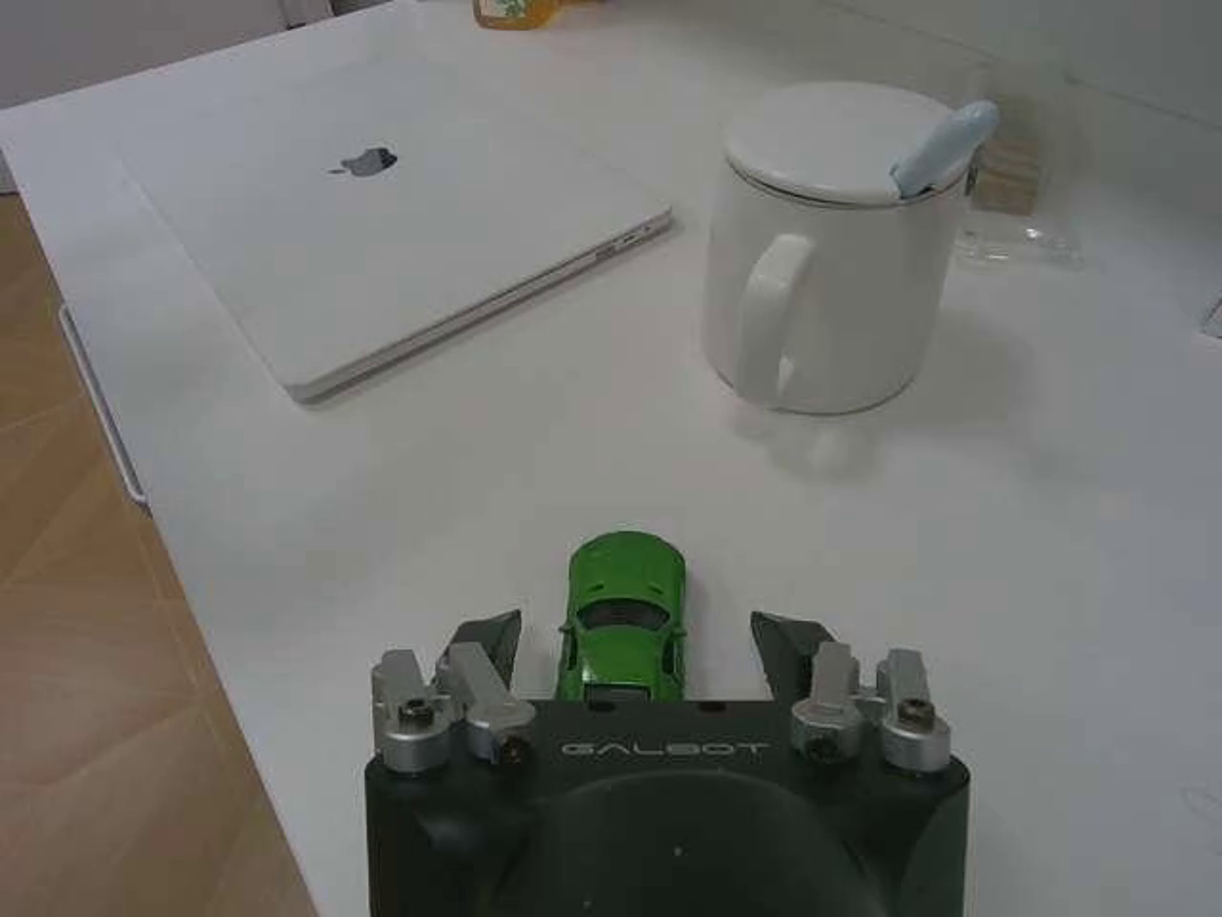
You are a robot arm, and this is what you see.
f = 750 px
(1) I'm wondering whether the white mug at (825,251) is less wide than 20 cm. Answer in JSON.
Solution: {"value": true}
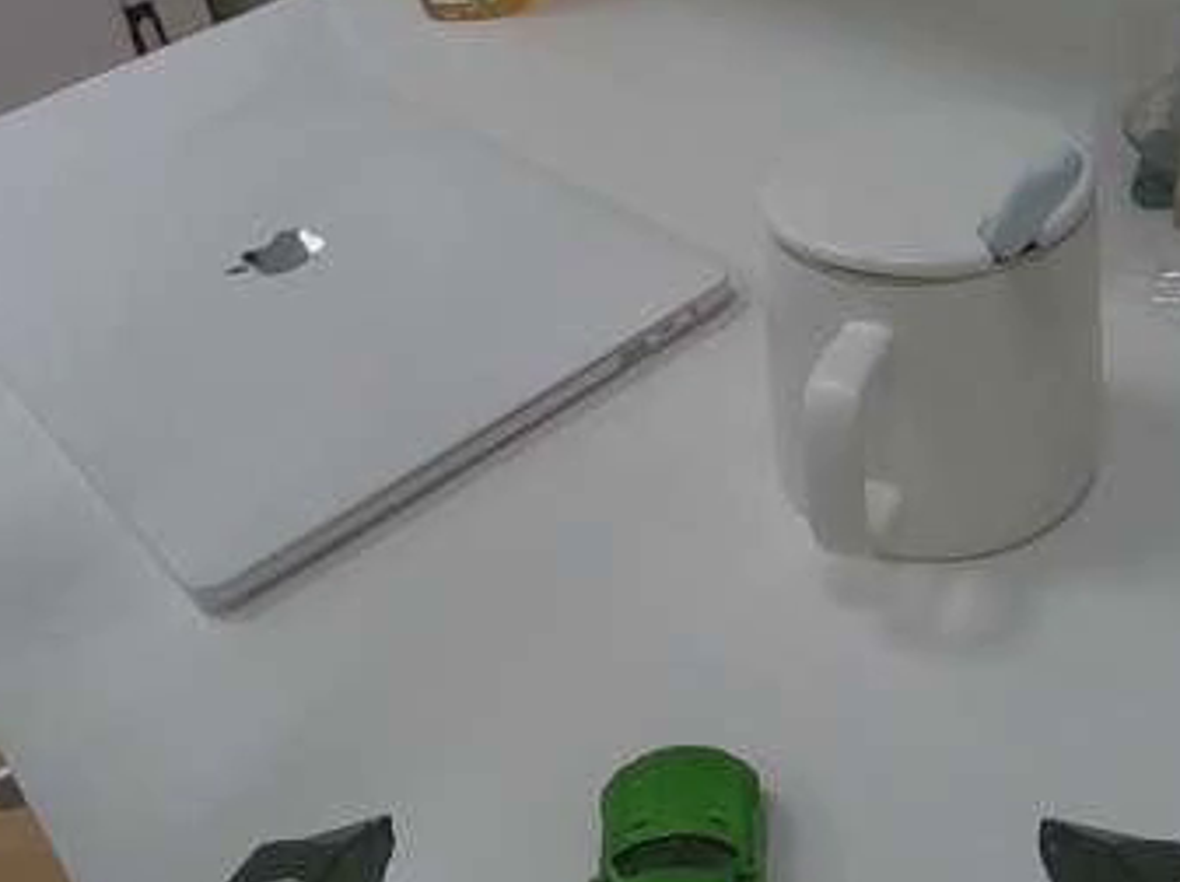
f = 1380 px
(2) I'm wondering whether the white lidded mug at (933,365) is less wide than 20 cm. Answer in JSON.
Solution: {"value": true}
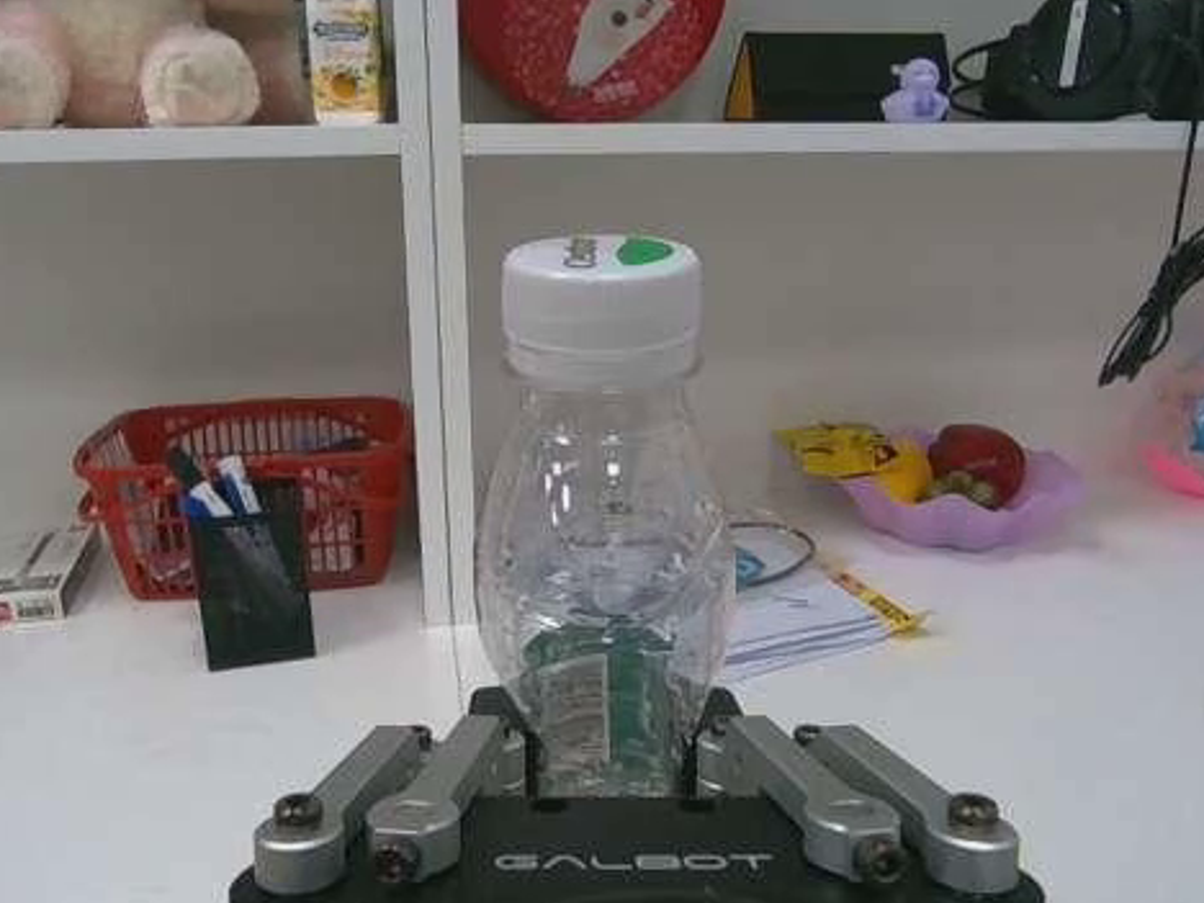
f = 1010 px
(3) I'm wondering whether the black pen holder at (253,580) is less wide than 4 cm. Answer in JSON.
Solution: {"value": false}
